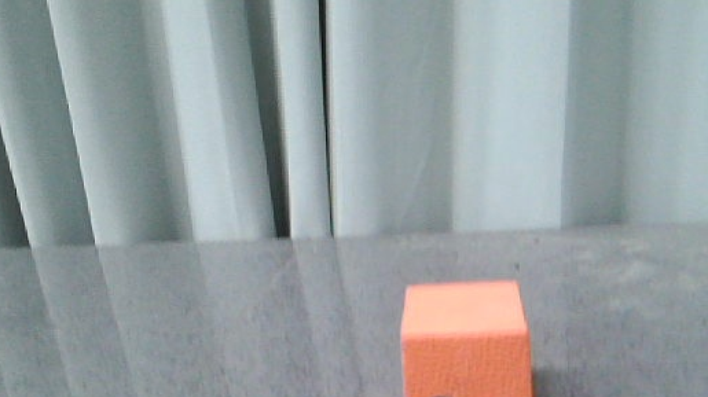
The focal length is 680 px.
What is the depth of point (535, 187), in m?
0.655
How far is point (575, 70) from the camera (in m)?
0.612
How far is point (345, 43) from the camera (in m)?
0.616
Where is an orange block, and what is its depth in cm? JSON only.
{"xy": [465, 329], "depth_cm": 30.9}
